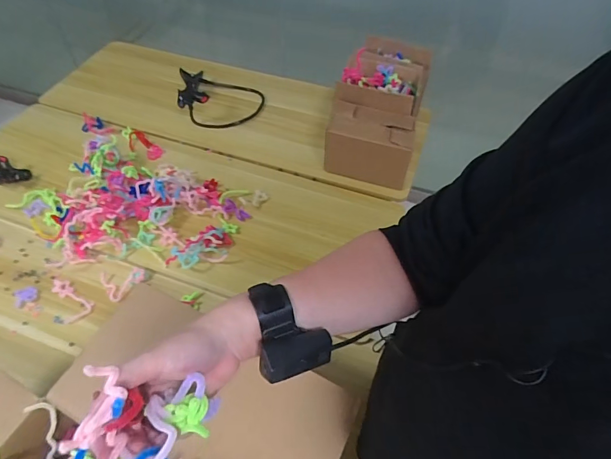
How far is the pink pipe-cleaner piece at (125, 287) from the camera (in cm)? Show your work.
Endpoints: (101, 283), (147, 275)
Actual size ≈ 10.8 cm
Size in pixels = √((147 - 101)² + (283 - 275)²) = 47 px
Focal length ≈ 390 px
Depth = focal length · actual size / size in pixels = 390 · 10.8 / 47 = 89.6 cm
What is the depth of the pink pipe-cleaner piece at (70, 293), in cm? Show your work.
Endpoints: (56, 278), (72, 322)
Actual size ≈ 10.7 cm
Size in pixels = √((72 - 56)² + (322 - 278)²) = 47 px
Depth = focal length · actual size / size in pixels = 390 · 10.7 / 47 = 88.8 cm
